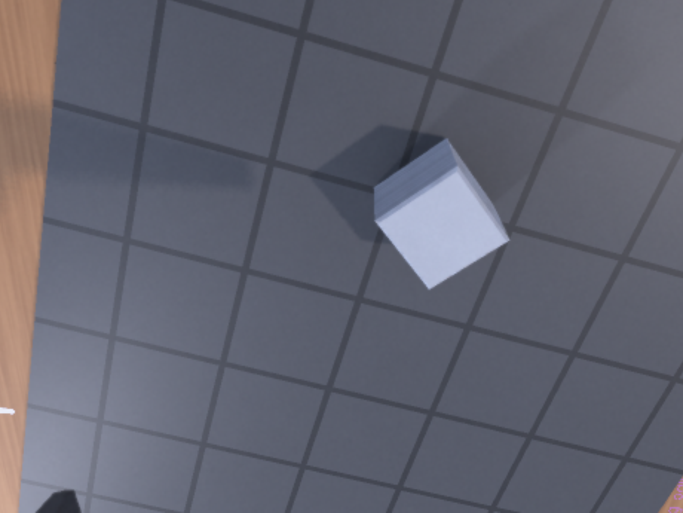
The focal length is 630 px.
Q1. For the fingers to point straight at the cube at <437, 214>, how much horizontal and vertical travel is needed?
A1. right by 1.8 centimetres; up by 1.3 centimetres

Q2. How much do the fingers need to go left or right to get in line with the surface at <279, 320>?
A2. left by 3.6 centimetres

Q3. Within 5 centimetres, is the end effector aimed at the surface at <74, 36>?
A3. nope

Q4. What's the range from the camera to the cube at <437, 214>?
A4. approximately 19.0 centimetres

